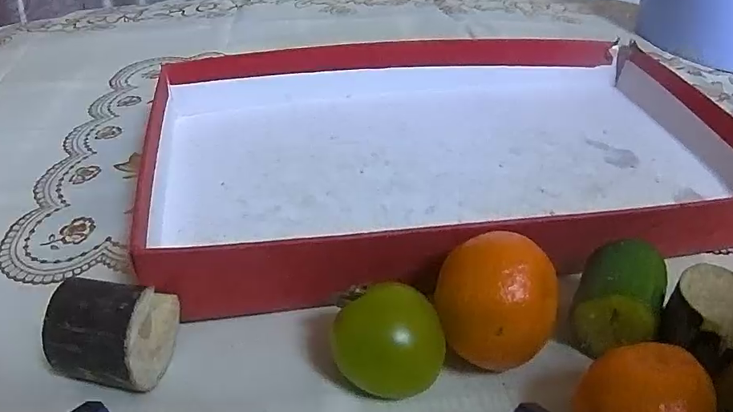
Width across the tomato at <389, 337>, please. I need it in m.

0.03 metres

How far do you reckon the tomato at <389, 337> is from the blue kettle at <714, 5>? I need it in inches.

20 inches

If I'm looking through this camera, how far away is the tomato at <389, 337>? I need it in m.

0.17 metres

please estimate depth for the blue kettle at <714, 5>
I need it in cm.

43 centimetres

